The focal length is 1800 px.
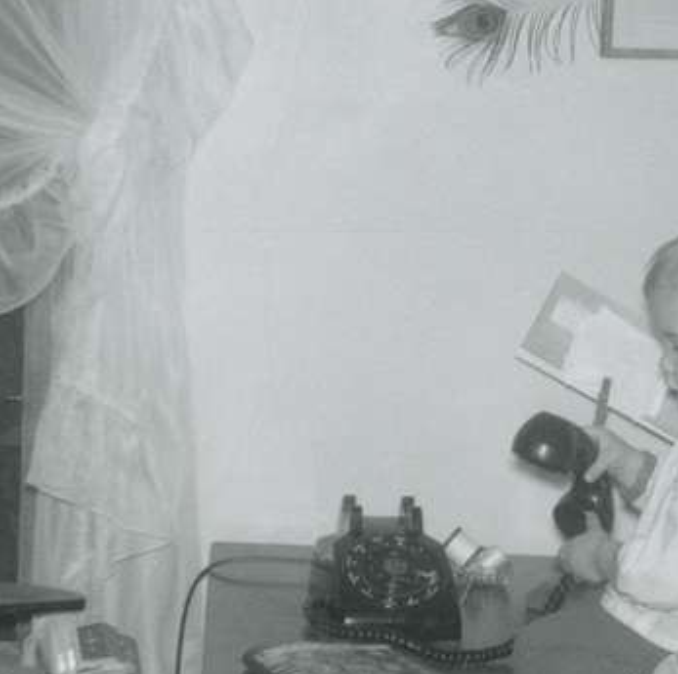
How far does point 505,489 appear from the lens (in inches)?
93.9

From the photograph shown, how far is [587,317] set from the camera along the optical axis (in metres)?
2.34

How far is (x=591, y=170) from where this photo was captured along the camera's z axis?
2322 millimetres

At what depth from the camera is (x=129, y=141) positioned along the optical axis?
2.20 meters

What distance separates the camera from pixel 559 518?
2159 millimetres

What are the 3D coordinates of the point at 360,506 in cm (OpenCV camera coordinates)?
(3, 21, 217)

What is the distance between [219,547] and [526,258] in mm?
547

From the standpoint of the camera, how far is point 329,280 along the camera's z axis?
234 cm

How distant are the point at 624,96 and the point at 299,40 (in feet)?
1.39

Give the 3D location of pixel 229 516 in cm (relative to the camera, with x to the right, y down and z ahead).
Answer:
(-14, 24, 237)

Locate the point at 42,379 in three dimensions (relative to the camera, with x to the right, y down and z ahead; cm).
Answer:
(-39, 6, 237)

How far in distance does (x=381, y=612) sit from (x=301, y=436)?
1.40 feet

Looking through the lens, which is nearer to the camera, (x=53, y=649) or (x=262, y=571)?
(x=53, y=649)

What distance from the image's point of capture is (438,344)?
235 centimetres

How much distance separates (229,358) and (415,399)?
25 cm

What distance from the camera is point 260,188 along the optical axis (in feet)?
7.60

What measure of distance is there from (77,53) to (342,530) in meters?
0.65

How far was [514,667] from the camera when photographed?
1.88 m

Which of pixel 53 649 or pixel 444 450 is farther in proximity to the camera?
pixel 444 450

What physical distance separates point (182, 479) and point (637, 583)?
0.65m
